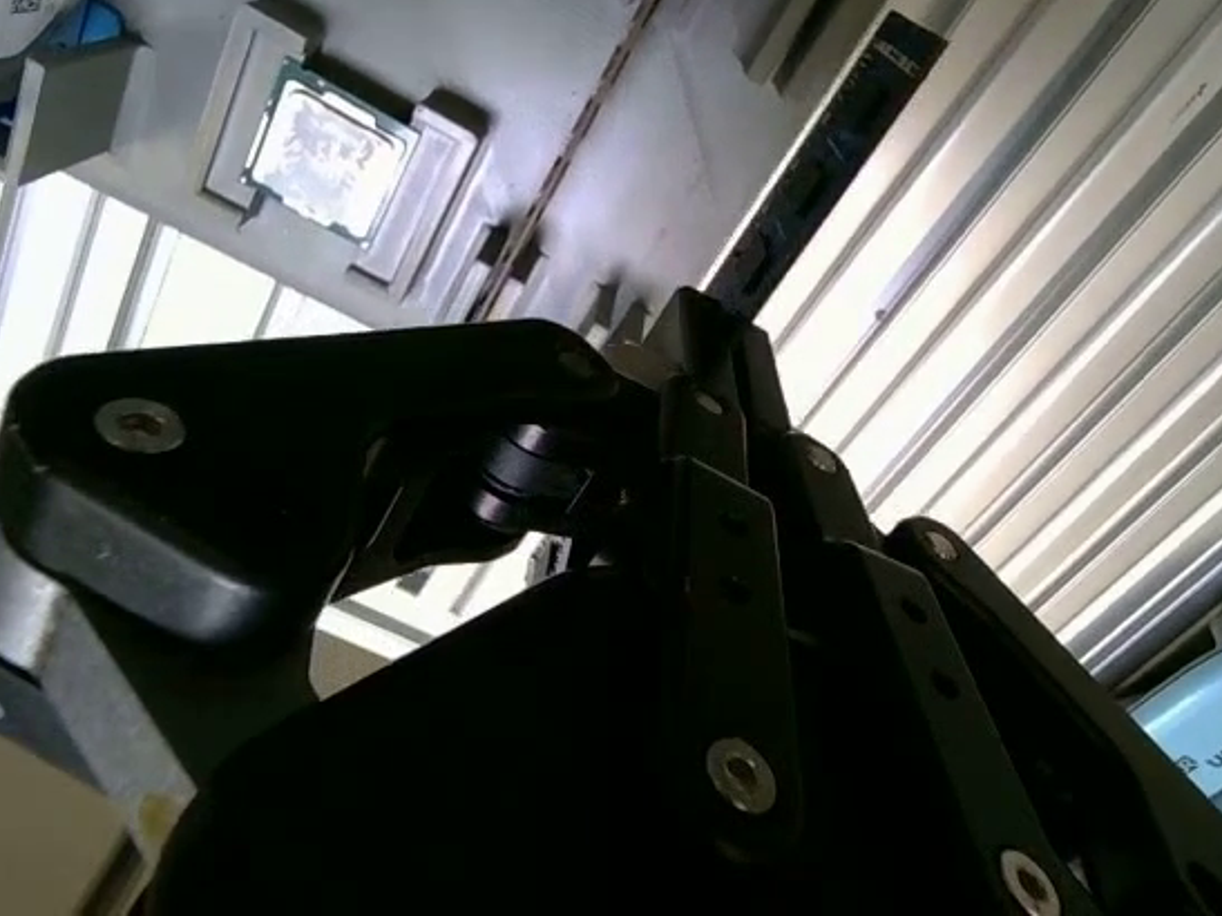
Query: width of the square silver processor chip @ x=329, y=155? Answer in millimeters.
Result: 36 mm
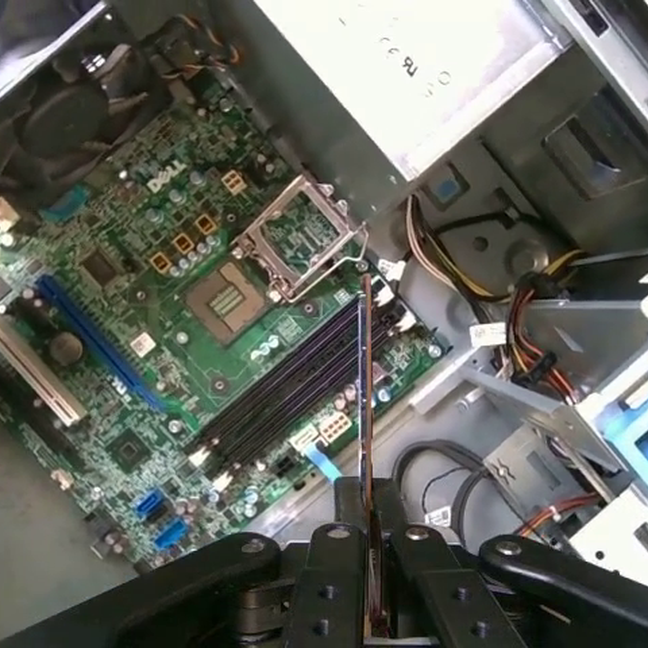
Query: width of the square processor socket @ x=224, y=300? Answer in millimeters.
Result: 40 mm
